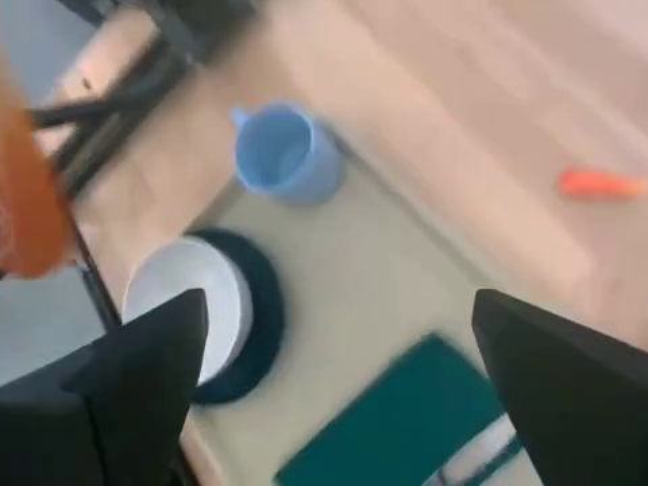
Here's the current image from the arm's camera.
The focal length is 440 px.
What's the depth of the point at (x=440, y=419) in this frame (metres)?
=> 0.409 metres
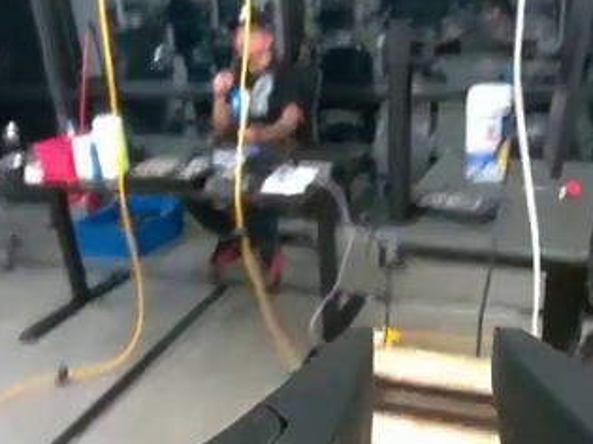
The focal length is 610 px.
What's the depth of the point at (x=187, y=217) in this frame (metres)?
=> 4.064 metres
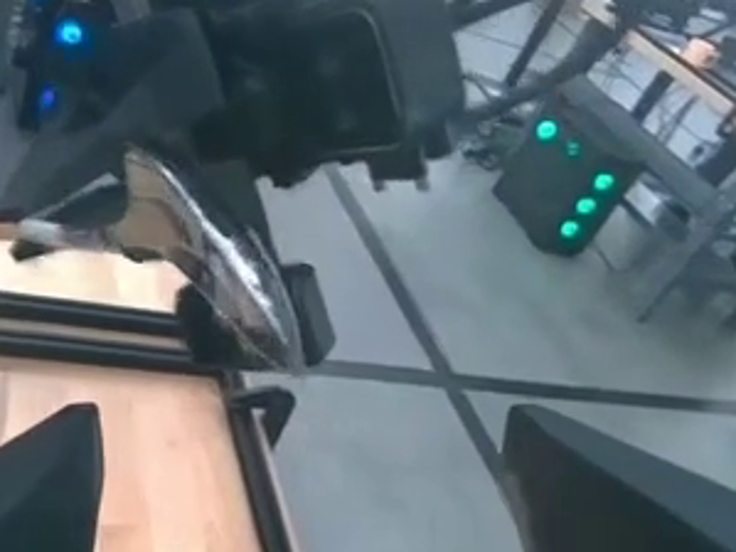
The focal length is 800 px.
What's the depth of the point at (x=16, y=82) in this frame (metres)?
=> 2.589 metres
